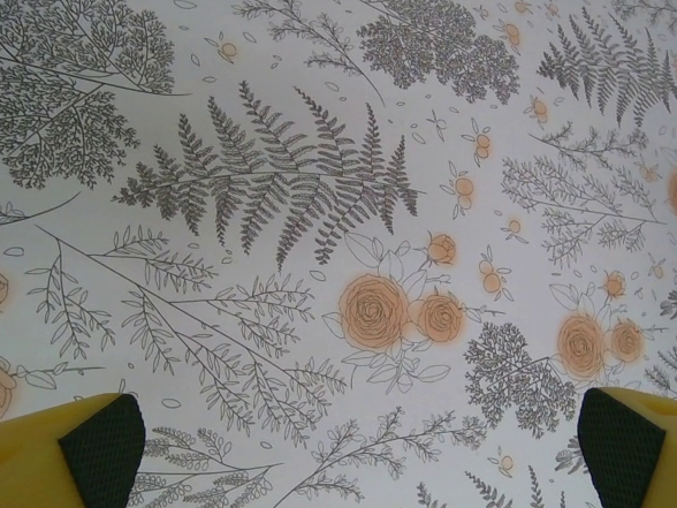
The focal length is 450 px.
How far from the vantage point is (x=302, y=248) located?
23.4cm

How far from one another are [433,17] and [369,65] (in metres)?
0.066

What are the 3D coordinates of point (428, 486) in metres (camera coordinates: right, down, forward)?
(0.047, 0.121, 0.234)

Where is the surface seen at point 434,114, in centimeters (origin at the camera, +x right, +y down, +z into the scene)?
(6.0, -8.7, 27.7)

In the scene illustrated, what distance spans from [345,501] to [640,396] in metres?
0.173

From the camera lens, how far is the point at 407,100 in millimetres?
272

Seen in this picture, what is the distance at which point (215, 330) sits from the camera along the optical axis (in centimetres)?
21.2

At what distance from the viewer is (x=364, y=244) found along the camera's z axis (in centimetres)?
24.6

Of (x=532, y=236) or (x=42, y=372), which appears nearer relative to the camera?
(x=42, y=372)

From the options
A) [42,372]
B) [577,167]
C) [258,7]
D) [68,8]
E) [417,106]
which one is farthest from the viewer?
[577,167]

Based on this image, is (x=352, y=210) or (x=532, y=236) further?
(x=532, y=236)

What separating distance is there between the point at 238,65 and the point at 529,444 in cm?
26.9

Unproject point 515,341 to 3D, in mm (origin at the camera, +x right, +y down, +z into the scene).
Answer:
(107, 53, 268)

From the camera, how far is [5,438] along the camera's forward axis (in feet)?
0.242

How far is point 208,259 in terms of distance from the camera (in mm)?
217

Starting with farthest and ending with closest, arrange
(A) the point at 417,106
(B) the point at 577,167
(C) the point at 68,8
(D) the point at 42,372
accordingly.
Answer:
(B) the point at 577,167 → (A) the point at 417,106 → (C) the point at 68,8 → (D) the point at 42,372

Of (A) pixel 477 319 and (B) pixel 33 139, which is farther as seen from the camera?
(A) pixel 477 319

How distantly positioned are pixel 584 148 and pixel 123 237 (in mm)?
307

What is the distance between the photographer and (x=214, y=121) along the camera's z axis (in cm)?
22.9

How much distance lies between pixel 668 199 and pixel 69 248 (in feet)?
1.325

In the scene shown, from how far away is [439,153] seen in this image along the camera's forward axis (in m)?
0.273

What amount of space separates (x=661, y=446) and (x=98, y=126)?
0.768ft

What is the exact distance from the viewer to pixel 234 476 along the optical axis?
0.204m
